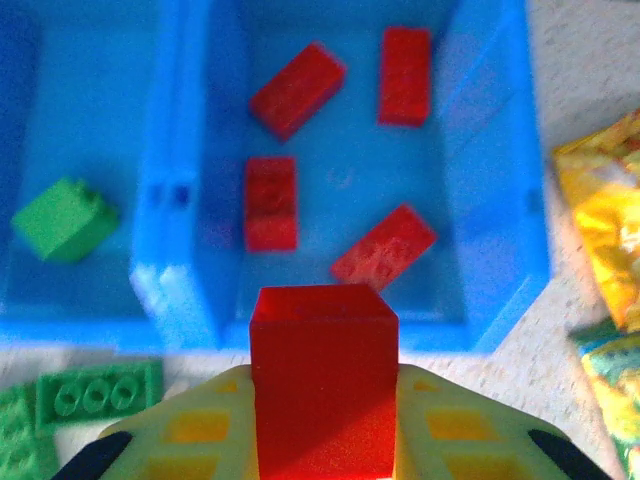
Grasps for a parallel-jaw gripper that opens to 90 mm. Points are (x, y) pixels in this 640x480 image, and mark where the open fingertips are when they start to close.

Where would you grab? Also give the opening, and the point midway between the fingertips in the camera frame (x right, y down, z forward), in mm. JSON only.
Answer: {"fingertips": [[24, 262], [131, 180]], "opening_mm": 83, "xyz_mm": [-156, -15, 250]}

